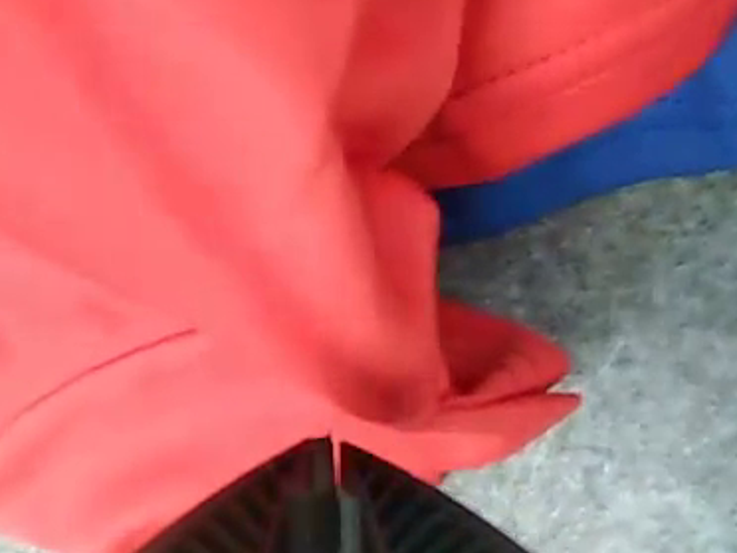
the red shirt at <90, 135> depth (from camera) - 8.7 cm.
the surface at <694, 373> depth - 17.0 cm.
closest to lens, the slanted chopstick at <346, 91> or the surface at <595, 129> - No slanted chopstick visible.
